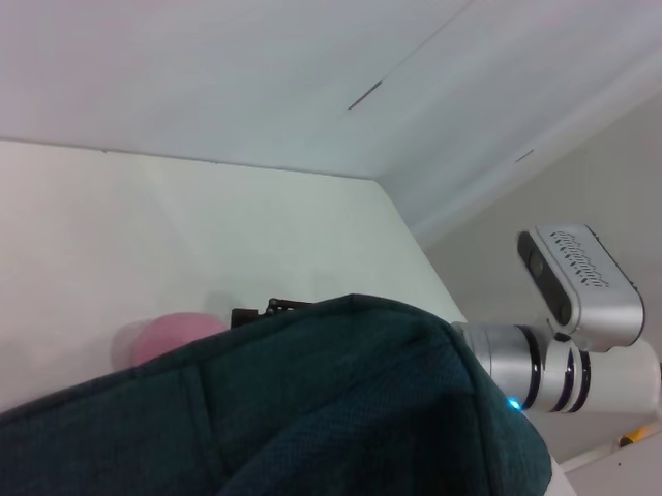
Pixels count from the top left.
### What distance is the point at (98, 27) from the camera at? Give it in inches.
13.8 inches

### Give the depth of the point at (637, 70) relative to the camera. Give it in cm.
102.0 centimeters

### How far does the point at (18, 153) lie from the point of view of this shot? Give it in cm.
40.9 centimeters

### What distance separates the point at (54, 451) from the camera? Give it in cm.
29.3 centimeters

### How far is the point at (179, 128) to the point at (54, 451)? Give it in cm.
27.7 centimeters

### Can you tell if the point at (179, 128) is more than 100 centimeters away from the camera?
no

